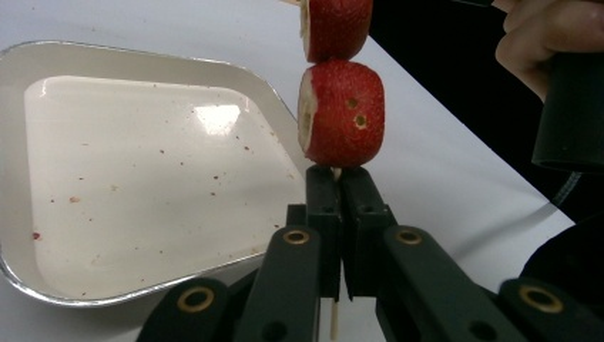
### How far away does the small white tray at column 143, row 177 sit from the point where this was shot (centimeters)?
15.0 centimeters

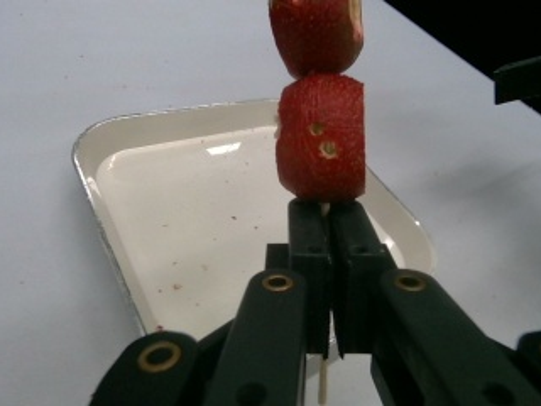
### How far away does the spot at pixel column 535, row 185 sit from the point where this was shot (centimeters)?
30.1 centimeters

